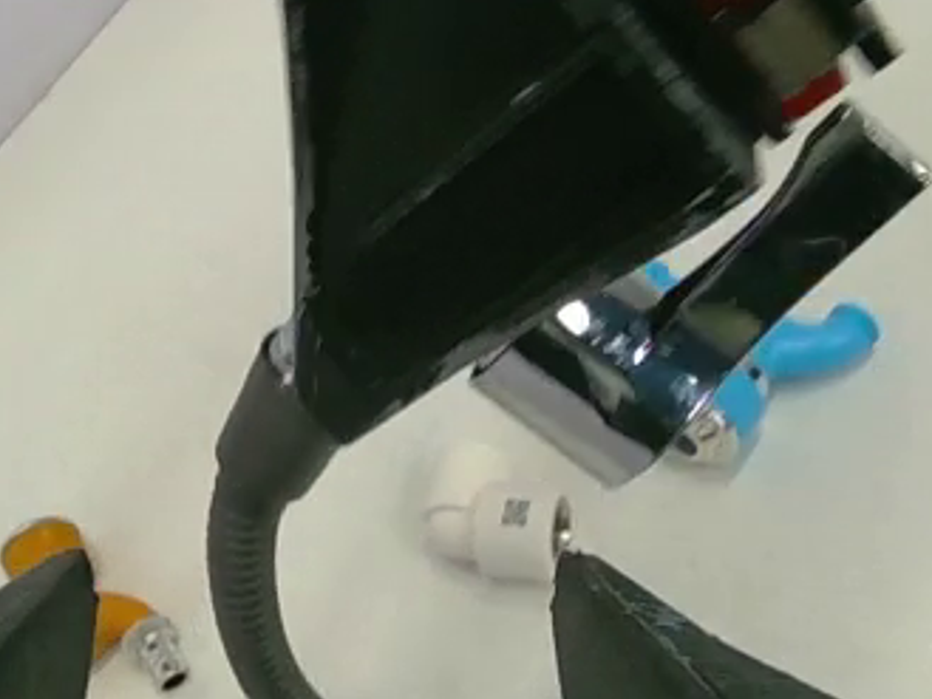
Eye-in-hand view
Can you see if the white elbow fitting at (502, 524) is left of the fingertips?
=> no
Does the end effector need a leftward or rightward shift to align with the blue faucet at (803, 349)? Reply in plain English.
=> Hmm, right.
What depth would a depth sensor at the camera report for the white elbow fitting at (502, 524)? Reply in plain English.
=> Depth: 41.7 centimetres.
